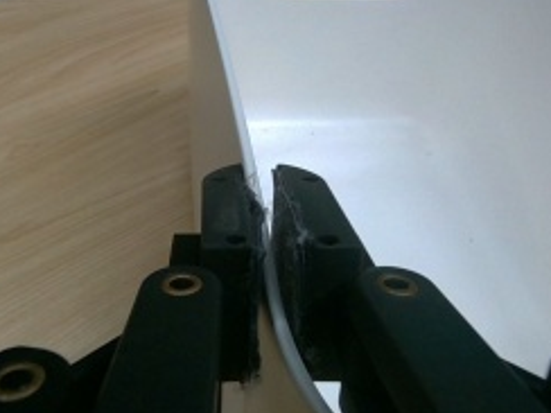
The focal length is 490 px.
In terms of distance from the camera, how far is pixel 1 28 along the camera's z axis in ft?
1.209

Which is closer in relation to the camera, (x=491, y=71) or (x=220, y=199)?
(x=220, y=199)

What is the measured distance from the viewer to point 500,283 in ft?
0.870

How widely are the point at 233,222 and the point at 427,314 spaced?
0.035m

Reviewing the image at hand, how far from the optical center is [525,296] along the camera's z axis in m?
0.261

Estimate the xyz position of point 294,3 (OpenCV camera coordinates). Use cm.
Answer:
(1.0, -11.3, 27.3)

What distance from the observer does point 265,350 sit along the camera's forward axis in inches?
3.40

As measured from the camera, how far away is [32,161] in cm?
28.2

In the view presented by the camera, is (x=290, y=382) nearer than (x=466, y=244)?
Yes

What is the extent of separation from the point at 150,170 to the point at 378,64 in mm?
153

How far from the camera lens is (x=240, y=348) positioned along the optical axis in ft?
0.273

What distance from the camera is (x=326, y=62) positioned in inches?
11.73

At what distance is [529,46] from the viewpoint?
0.272 metres

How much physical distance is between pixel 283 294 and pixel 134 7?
39.6 centimetres

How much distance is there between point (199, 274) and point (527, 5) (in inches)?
10.47

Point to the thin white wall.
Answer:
(238,113)

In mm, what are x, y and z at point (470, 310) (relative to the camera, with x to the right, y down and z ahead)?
(94, 51, 254)

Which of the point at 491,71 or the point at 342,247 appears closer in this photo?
the point at 342,247
